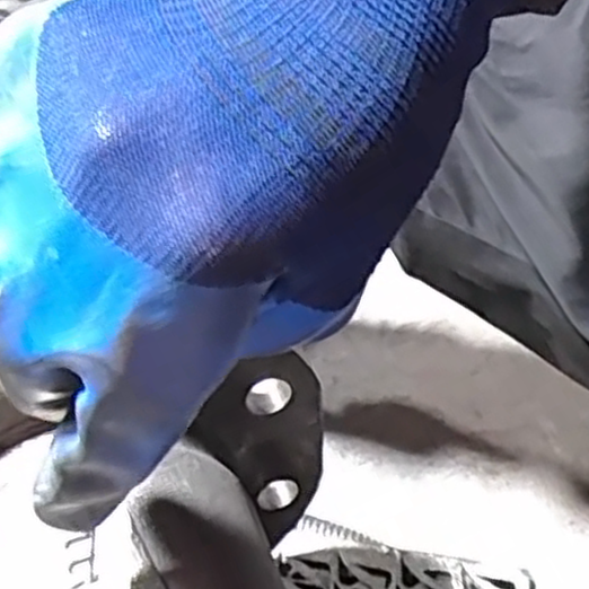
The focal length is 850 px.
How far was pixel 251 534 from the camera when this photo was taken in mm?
279

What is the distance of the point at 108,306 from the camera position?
156mm

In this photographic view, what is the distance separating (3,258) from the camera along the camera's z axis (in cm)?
16.5

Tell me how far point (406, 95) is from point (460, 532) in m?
0.59

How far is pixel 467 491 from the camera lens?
27.63 inches

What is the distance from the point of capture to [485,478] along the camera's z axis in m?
0.70

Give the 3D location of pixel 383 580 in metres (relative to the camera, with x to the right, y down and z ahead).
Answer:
(0.041, 0.132, 0.406)

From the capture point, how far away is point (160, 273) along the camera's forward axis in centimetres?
14.9

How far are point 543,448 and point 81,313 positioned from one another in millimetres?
628

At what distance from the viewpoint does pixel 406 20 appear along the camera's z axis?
0.17 m

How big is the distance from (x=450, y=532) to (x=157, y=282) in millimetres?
600

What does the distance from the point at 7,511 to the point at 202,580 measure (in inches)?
2.60

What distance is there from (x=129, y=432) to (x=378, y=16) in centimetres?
9.9

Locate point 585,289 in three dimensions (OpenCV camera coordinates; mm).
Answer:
(136, -3, 405)

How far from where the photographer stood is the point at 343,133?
161 millimetres

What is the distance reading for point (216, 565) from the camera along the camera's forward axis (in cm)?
25.8

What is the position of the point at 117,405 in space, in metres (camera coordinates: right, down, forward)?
(-0.034, 0.021, 0.164)
